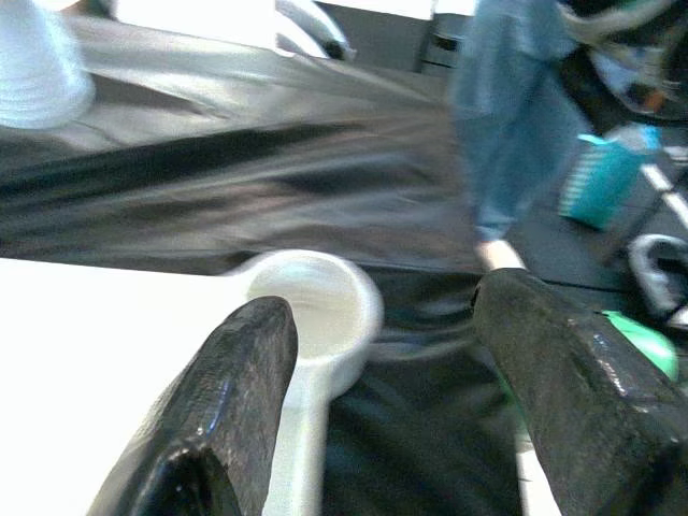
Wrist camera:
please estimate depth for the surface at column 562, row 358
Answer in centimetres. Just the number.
7.0
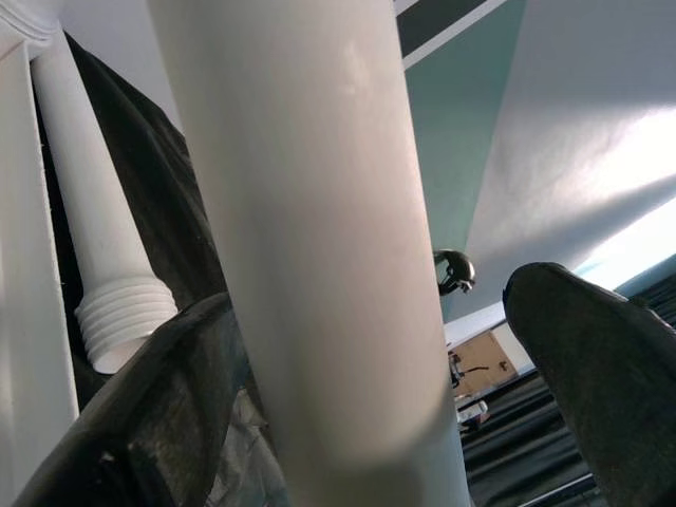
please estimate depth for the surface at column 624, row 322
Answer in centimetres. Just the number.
6.9
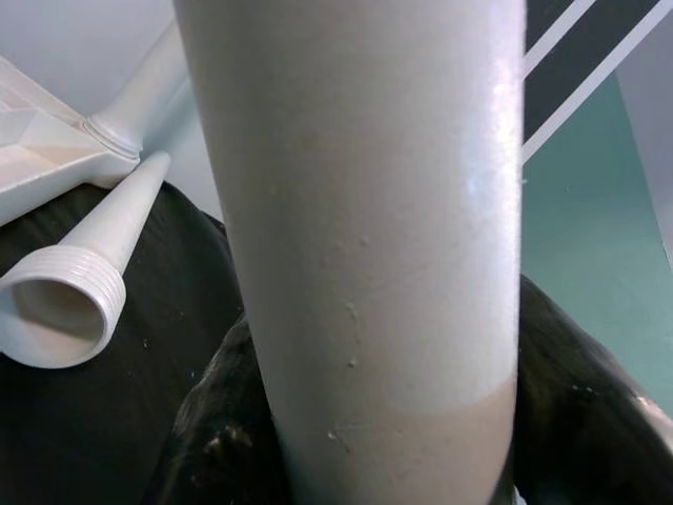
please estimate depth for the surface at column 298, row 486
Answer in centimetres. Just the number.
6.0
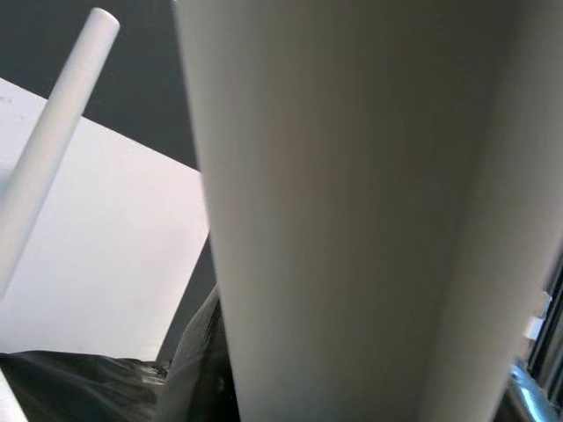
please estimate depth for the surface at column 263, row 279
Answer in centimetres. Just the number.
5.6
